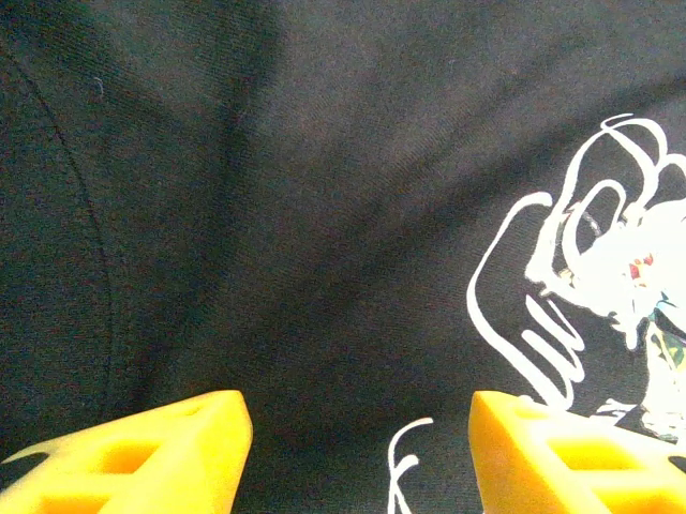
Distance of the point at x=51, y=174 relative to the point at x=150, y=405? (Unit: centimeters)
=> 5.1
Of the point at x=33, y=378 and the point at x=426, y=319, which lies nearer to the camera?
=> point at x=33, y=378
Work out how much farther the point at x=586, y=17 lies from the camera than the point at x=64, y=260 does. (Unit: centimeters)
=> 4.4
Quick one: depth of the point at x=560, y=118? (Unit: centimeters)
=> 12.2
4 centimetres: is the point at x=51, y=174 farther than that from the camera?
=> yep
Estimate the camera's range to the point at x=150, y=405. (Unit: centimeters)
=> 8.8
Estimate the real-world distance between the point at x=33, y=378 and the point at x=560, y=118. (Unit: centimeters)
=> 14.5
